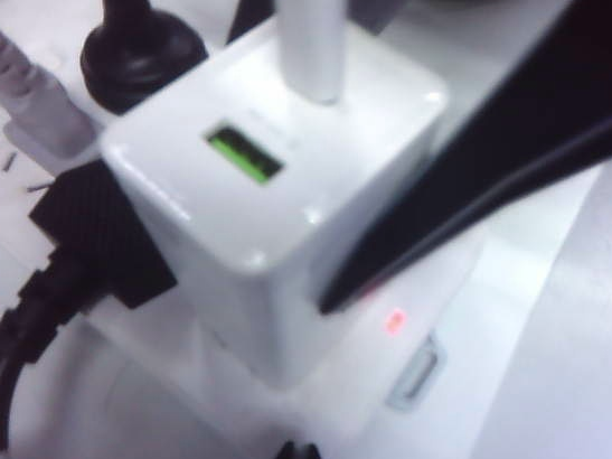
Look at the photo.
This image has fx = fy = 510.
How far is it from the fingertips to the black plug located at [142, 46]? 0.135 meters
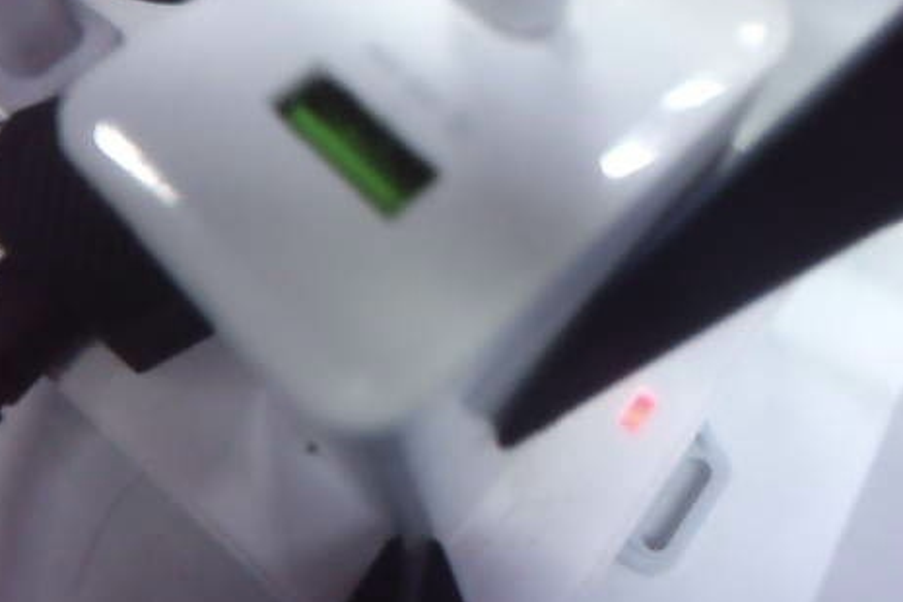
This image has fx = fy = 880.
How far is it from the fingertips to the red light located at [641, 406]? 0.058 meters
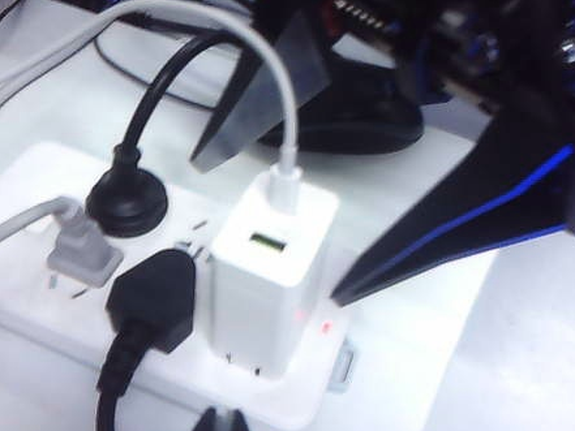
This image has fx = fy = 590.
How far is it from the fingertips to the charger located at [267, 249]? 0.107 meters
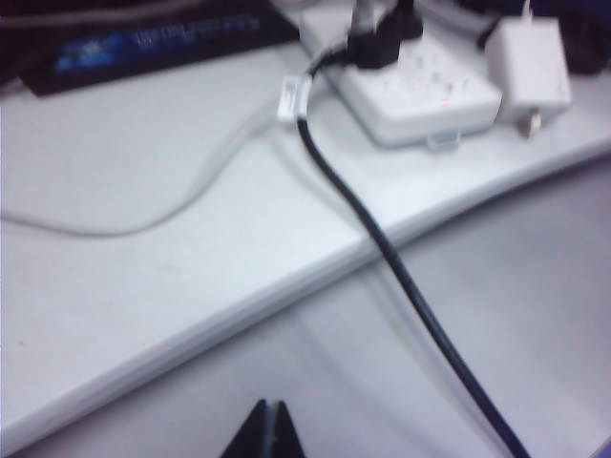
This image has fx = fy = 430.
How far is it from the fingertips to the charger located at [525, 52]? 0.309 meters
